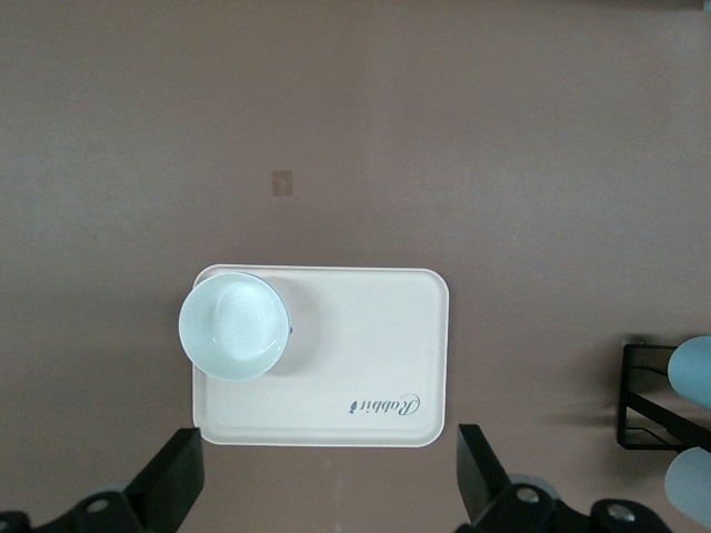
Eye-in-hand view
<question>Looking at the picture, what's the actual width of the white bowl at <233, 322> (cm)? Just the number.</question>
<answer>11.8</answer>
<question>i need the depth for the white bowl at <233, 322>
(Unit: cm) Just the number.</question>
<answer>50.4</answer>
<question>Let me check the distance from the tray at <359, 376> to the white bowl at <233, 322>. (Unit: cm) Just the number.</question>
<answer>16.4</answer>
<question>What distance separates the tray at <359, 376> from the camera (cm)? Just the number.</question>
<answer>52.7</answer>
